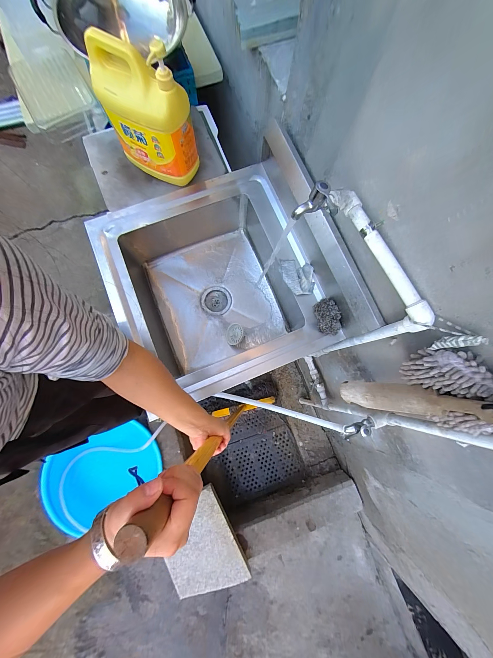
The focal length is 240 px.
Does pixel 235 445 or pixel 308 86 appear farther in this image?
pixel 235 445

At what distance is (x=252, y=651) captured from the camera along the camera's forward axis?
1143 millimetres

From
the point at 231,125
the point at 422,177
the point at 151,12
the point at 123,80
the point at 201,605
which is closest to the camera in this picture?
the point at 422,177

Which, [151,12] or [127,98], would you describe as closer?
[127,98]

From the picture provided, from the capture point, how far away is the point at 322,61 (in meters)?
0.47

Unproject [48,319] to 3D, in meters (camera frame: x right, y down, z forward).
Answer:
(-0.177, -0.008, 0.212)

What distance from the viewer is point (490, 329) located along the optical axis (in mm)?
342

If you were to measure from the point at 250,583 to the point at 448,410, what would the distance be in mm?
1428

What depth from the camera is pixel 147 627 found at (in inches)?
45.39

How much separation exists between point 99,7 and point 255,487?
5.991 ft

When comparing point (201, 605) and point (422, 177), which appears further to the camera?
point (201, 605)

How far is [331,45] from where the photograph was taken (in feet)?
1.44

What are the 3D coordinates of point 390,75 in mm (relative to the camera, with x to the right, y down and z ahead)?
(225, -394, 370)

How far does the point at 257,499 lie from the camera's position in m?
1.25

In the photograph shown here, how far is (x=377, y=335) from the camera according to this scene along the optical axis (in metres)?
0.54

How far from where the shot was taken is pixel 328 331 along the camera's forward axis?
2.074 ft

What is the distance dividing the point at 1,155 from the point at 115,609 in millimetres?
2529

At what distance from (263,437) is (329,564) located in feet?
2.21

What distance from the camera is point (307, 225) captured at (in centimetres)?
61.3

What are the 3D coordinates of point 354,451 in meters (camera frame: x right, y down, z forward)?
(0.469, 0.531, 1.031)

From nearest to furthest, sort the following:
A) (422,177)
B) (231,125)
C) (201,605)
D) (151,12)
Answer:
(422,177)
(151,12)
(231,125)
(201,605)

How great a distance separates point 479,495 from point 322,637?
4.389ft

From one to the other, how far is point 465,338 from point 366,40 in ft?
1.61
